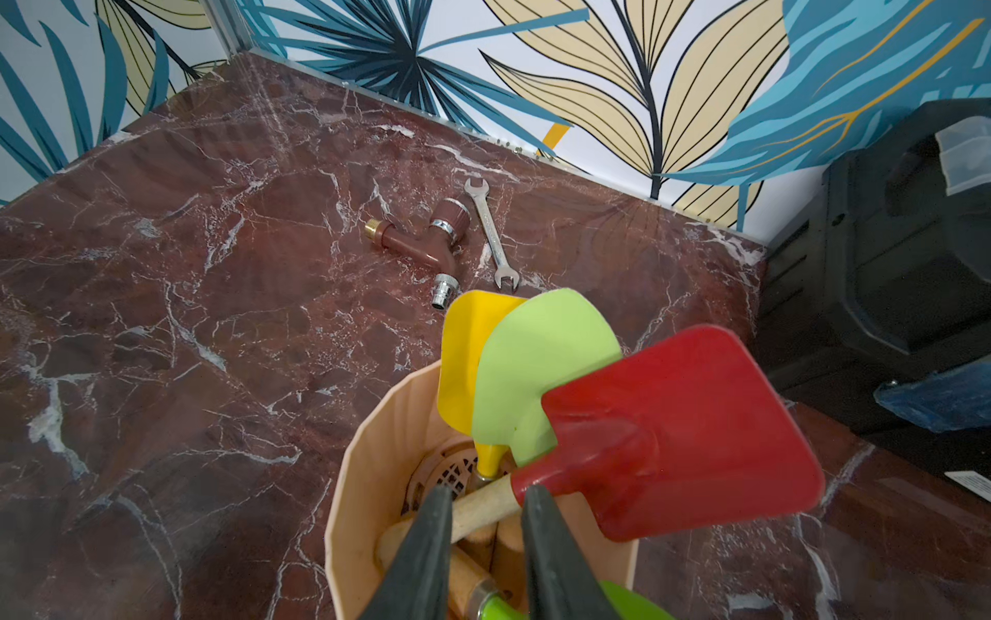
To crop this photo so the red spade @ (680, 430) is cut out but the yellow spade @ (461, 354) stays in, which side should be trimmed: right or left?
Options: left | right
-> right
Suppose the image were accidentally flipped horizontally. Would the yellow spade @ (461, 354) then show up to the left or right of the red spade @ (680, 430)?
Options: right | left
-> right
